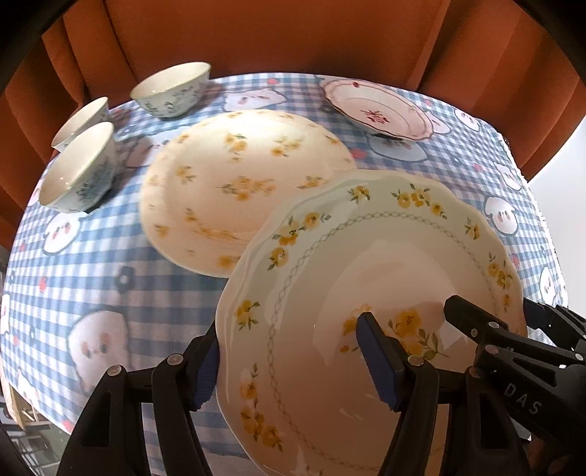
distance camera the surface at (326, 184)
~119 millimeters
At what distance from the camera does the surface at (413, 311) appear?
~123 millimeters
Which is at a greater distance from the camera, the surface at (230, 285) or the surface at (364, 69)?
the surface at (364, 69)
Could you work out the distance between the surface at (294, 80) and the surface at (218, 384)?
~448 millimeters
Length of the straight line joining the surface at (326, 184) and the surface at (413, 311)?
~92 millimeters
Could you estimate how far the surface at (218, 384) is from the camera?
~81 millimeters
